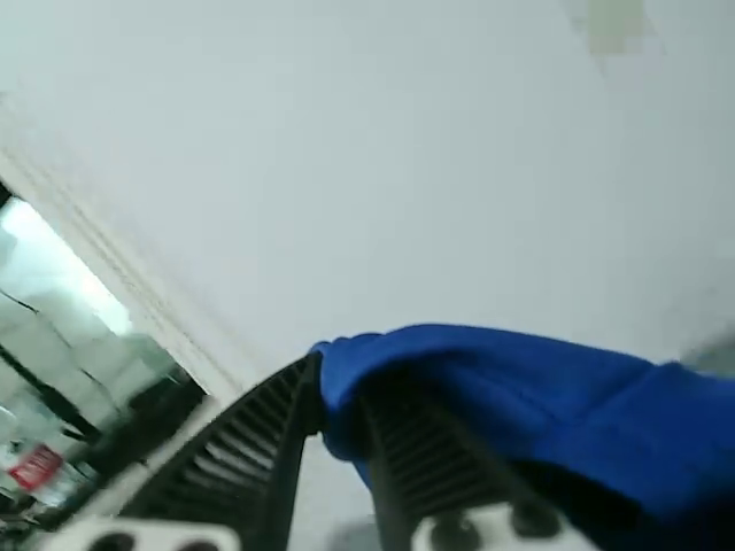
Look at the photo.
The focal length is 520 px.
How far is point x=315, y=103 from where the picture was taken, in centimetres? 52.0
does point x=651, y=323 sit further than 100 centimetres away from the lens no
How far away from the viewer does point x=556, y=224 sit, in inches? 21.7
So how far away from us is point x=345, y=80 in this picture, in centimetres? 51.4
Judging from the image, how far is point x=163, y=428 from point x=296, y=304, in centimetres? 80.8
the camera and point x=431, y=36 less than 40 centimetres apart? no
